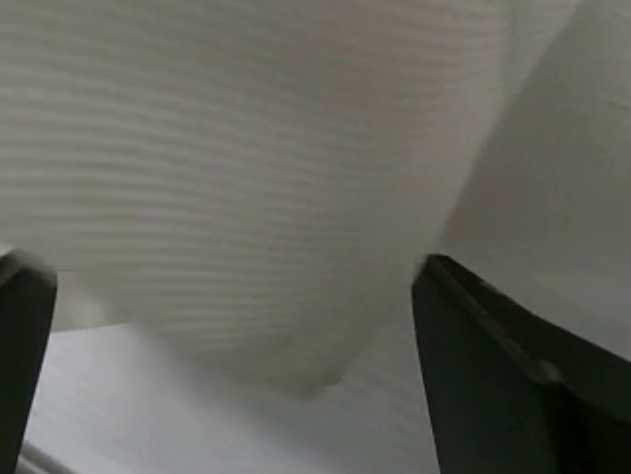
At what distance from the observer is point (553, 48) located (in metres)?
0.137

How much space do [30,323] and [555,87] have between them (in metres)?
0.104

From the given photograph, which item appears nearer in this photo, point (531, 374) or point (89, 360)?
point (531, 374)

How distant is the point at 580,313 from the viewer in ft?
0.501

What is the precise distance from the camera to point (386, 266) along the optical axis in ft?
0.521

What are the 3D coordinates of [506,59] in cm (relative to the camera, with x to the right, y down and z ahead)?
(3.4, -3.2, 13.8)

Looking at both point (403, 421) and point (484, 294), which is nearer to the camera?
point (484, 294)

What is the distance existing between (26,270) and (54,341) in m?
0.081

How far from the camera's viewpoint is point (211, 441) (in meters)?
0.202

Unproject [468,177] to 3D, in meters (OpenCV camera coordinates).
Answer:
(0.029, -0.012, 0.151)

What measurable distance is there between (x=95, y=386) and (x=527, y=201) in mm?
128

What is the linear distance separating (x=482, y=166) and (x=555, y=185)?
0.014m

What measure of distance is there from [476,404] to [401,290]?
54 millimetres

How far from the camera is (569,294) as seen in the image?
5.99 inches

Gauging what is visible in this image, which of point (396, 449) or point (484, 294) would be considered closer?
point (484, 294)

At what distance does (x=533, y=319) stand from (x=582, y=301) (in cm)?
4.6

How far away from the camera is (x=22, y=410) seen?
134 mm

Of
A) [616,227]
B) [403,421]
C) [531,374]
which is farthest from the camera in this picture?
[403,421]

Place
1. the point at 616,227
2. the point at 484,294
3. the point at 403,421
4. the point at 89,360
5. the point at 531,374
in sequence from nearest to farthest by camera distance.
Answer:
1. the point at 531,374
2. the point at 484,294
3. the point at 616,227
4. the point at 403,421
5. the point at 89,360

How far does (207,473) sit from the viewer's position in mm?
207

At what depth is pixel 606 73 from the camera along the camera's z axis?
0.444 feet

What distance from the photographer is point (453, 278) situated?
0.130 metres

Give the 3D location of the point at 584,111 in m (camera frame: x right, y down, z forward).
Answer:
(0.048, -0.023, 0.139)
